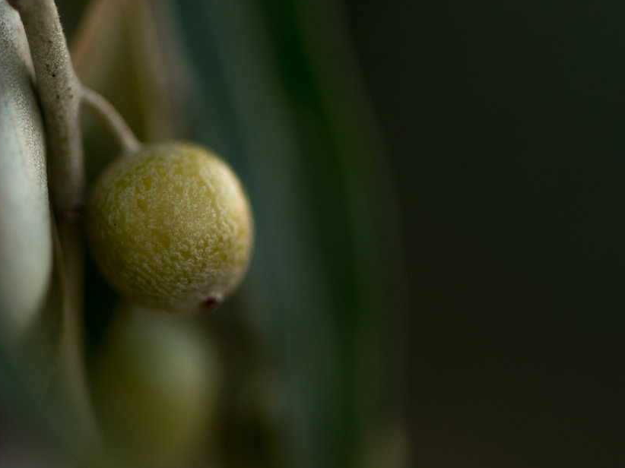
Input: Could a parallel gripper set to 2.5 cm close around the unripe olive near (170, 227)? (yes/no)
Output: yes
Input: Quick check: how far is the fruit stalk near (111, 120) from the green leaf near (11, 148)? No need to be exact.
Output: about 1 cm
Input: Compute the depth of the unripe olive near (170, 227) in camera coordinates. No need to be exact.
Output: about 8 cm
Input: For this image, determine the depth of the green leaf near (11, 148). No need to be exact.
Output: about 7 cm
